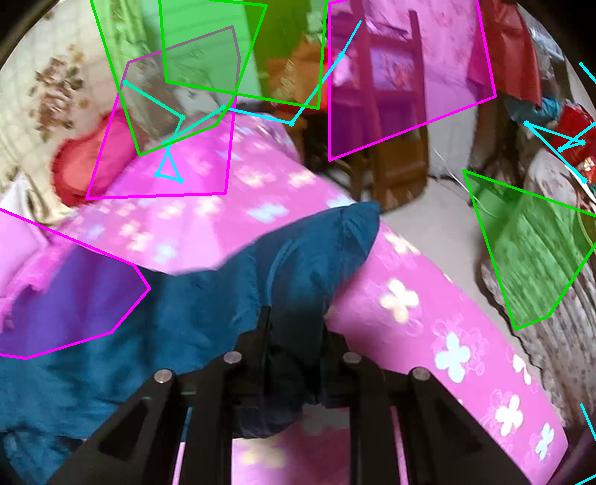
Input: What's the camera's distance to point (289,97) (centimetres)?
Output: 69.4
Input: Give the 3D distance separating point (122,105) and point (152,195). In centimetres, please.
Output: 60.5
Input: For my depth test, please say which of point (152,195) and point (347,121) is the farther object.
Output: point (347,121)
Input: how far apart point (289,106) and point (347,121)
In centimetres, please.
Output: 22.1
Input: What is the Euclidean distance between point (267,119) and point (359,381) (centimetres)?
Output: 74.5
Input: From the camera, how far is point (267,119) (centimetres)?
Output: 63.4
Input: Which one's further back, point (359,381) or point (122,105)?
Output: point (122,105)
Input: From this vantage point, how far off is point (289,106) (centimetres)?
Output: 71.7
